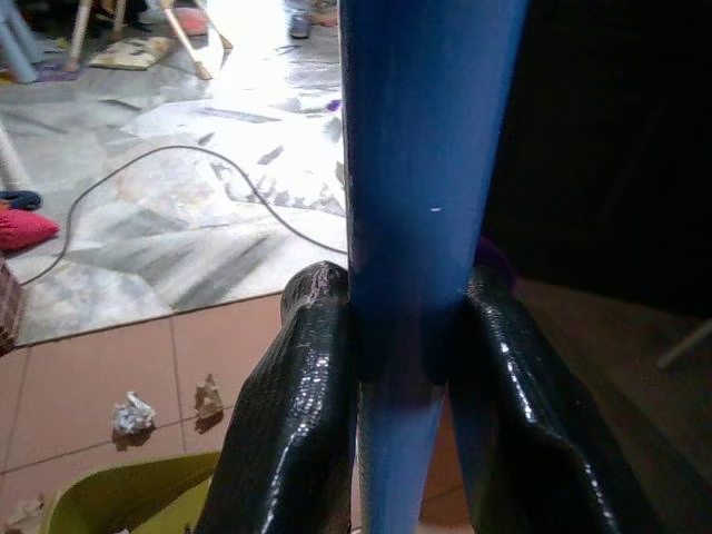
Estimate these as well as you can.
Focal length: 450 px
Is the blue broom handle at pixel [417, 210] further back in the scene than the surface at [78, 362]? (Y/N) N
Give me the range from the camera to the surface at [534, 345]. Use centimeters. approximately 6.9 centimetres
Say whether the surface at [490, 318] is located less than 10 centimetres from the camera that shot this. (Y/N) Y
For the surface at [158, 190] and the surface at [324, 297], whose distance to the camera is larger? the surface at [158, 190]
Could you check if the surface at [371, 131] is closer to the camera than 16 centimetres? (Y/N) Y
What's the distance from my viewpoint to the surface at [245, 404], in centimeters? approximately 6.2 centimetres
